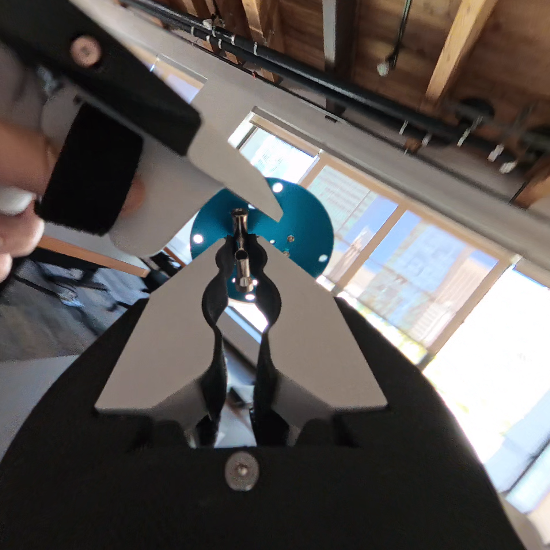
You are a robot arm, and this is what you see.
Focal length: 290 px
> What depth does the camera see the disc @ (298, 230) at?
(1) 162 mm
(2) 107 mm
(1)
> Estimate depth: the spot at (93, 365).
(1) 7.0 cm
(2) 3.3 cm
(1)
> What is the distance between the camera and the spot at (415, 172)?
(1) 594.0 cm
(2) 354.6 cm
(2)
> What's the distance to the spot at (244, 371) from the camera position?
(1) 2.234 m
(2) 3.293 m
(2)
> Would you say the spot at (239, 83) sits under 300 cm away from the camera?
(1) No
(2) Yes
(1)
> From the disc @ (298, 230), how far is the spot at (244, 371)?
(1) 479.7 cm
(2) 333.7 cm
(2)
